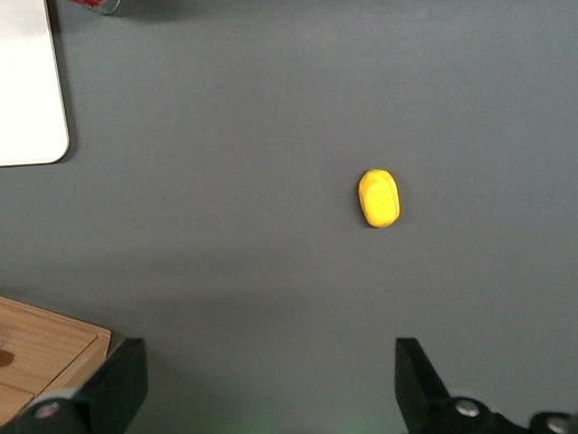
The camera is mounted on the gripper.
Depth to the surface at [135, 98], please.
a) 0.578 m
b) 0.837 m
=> a
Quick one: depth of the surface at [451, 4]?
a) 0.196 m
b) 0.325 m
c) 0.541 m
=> c
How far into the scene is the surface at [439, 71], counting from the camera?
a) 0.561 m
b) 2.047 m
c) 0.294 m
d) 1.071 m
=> a
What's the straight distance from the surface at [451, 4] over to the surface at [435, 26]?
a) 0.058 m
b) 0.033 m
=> b
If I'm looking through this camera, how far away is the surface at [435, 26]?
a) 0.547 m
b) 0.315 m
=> a
